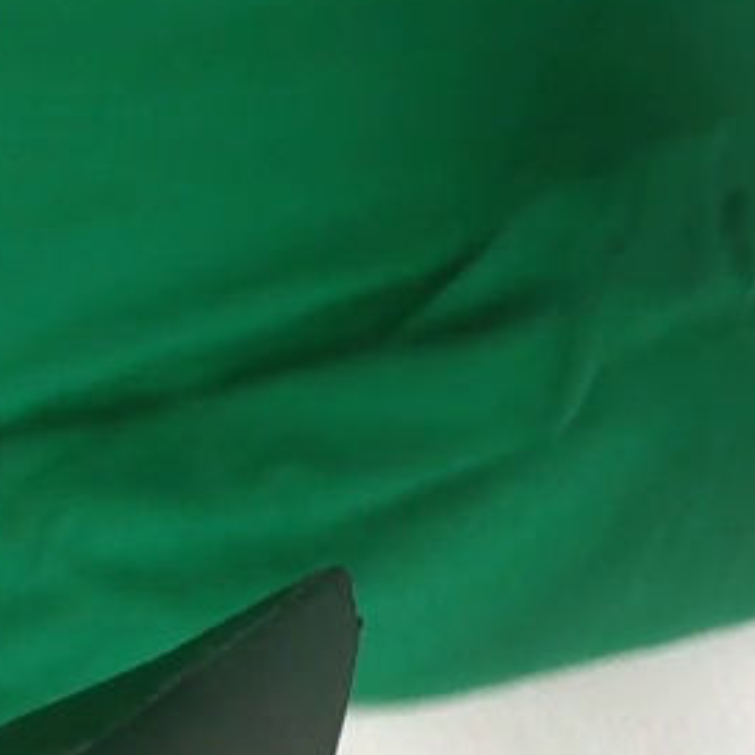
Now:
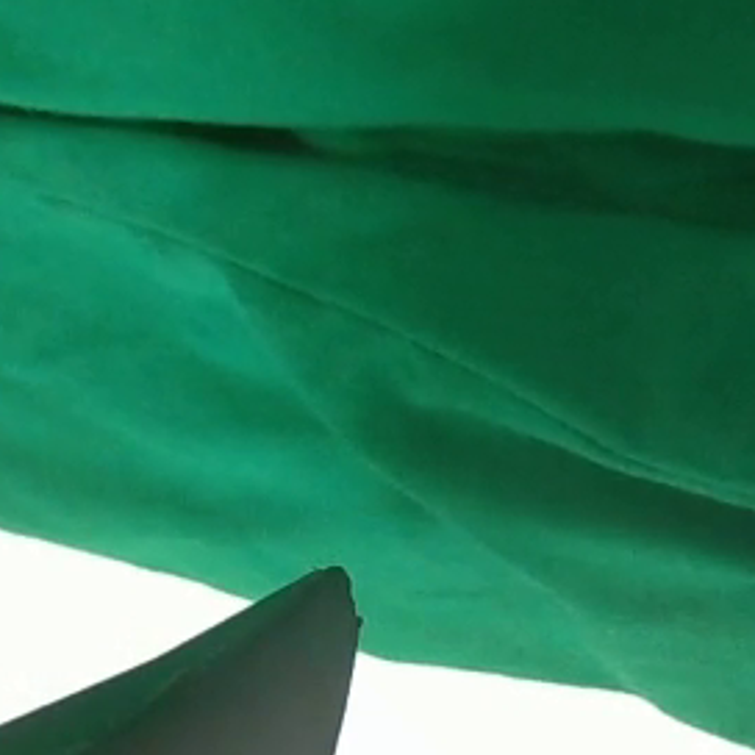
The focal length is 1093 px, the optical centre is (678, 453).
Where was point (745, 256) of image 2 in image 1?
[279, 390]
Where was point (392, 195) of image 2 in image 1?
[70, 424]
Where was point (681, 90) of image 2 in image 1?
[208, 314]
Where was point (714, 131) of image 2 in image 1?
[234, 329]
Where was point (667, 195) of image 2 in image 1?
[229, 372]
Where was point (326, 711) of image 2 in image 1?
on the gripper
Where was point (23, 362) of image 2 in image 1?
out of view
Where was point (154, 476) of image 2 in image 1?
out of view
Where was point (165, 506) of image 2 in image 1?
out of view
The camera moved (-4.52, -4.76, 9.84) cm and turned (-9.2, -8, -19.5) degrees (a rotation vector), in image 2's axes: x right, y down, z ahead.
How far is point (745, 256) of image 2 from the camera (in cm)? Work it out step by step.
In image 1: (279, 390)
Lens distortion: small
Without the rotation = (279, 390) rotated by (9.2, 8, 19.5) degrees = (505, 115)
Shift in x = 505 - 745 = -240 px
Pixels from centre = 505 - 678 = -173 px
Depth = (focal length * move right - pixels from centre * move ahead) / shift = (1093 * (-4.52) - (-173) * 9.84) / (-240) = (-4940.36 - (-1702.32)) / (-240) = -3238.04 / (-240) = 13.5 cm
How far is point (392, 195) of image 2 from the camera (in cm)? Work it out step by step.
In image 1: (70, 424)
Lens distortion: small
Without the rotation = (70, 424) rotated by (9.2, 8, 19.5) degrees = (310, 85)
Shift in y = 85 - 195 = -110 px
Pixels from centre = 85 - 453 = -368 px
Depth = (focal length * move down - pixels from centre * move ahead) / shift = (1093 * (-4.76) - (-368) * 9.84) / (-110) = (-5202.68 - (-3621.12)) / (-110) = -1581.56 / (-110) = 14.4 cm
